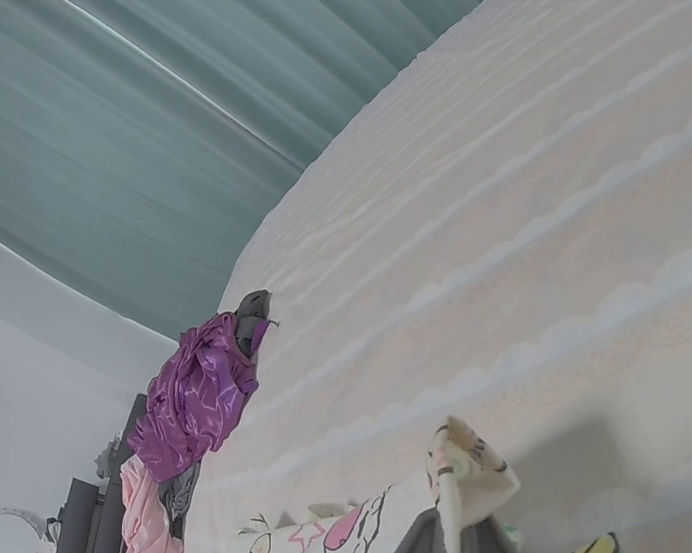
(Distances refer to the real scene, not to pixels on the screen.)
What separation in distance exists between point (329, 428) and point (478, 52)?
1.869 ft

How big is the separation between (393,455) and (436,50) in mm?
911

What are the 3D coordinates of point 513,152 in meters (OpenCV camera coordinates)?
(0.124, -0.100, 0.244)

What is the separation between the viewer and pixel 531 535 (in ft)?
0.31

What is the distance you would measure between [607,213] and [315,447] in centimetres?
25.5

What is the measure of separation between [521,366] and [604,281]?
0.06 m

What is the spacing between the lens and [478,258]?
0.692ft

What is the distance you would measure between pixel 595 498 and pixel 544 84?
1.067 ft

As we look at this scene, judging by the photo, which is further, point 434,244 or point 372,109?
point 372,109

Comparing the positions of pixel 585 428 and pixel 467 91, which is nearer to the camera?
pixel 585 428

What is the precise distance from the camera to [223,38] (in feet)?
4.02

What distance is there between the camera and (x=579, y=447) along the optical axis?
9.9cm

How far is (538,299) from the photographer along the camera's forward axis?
153 mm

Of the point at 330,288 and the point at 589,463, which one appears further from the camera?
the point at 330,288

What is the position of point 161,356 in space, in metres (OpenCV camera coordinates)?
(-1.313, 0.512, 2.371)

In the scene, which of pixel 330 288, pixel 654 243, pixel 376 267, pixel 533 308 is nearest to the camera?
pixel 654 243

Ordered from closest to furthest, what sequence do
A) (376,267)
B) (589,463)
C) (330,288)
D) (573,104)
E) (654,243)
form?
(589,463) → (654,243) → (573,104) → (376,267) → (330,288)

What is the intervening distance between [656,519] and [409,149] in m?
0.45

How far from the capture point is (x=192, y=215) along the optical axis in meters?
1.76

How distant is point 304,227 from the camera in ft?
2.34

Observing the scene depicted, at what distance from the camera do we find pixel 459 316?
0.647 feet

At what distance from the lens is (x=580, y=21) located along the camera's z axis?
283 mm

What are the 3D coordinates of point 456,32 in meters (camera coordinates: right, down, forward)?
(0.227, -0.597, 0.737)
